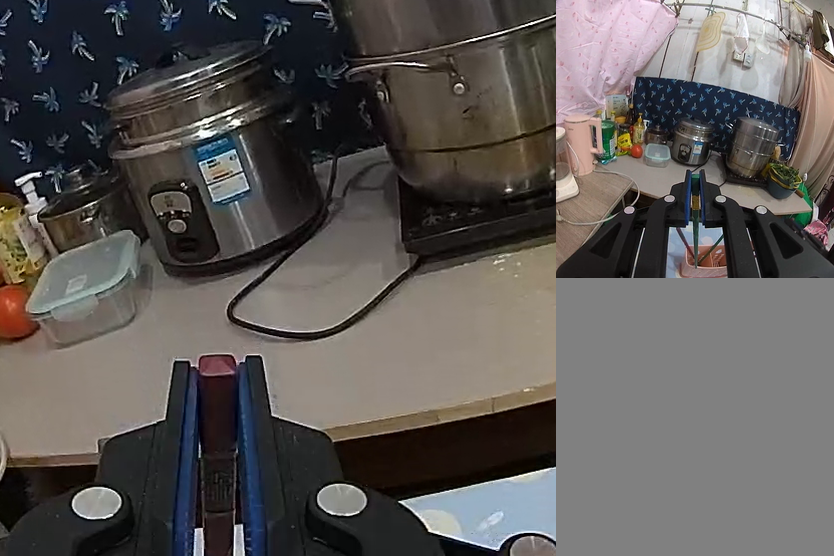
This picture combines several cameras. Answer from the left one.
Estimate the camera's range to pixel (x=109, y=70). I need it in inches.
About 39.0 in
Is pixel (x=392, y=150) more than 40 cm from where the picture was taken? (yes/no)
Yes
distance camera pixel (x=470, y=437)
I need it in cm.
About 49.0 cm
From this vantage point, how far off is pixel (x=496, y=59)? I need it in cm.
About 52.6 cm
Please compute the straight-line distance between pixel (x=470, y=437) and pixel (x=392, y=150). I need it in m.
About 0.338 m
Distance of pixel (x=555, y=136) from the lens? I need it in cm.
About 57.3 cm
